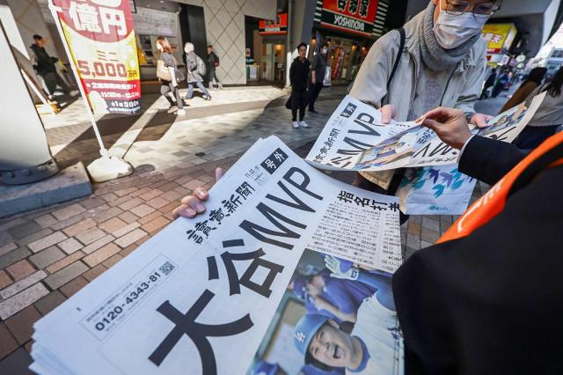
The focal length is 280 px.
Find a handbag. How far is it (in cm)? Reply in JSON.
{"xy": [435, 190], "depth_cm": 80.1}
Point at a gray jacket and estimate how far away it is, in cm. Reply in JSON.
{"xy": [410, 71], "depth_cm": 87.3}
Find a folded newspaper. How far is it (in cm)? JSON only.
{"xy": [398, 138], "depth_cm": 67.4}
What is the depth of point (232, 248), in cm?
47.9
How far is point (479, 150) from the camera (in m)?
0.519
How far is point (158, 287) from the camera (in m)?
0.407
